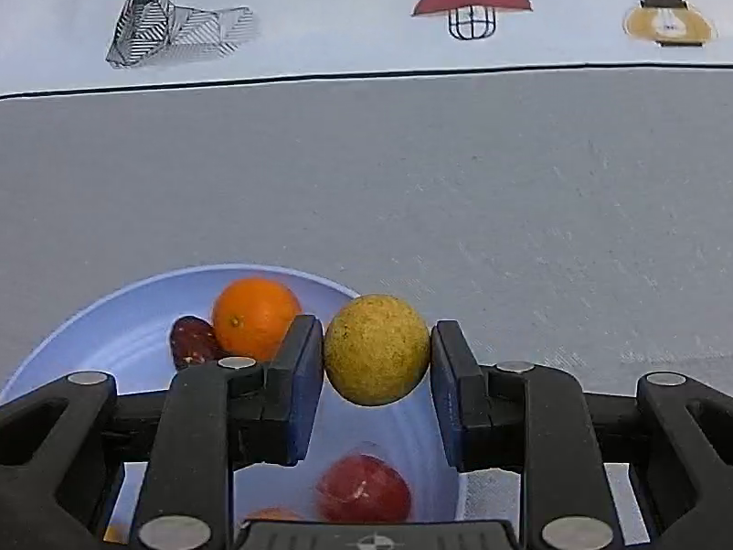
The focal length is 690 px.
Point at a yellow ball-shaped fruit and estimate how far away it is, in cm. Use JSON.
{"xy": [376, 344], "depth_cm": 13.7}
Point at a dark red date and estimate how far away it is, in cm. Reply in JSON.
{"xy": [193, 339], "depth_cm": 27.9}
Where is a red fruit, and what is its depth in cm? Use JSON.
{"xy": [361, 489], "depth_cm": 21.9}
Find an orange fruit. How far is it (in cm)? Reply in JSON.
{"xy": [254, 311], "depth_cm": 27.6}
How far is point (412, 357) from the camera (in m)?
0.138
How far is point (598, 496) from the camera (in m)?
0.064
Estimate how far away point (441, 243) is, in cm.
32.9
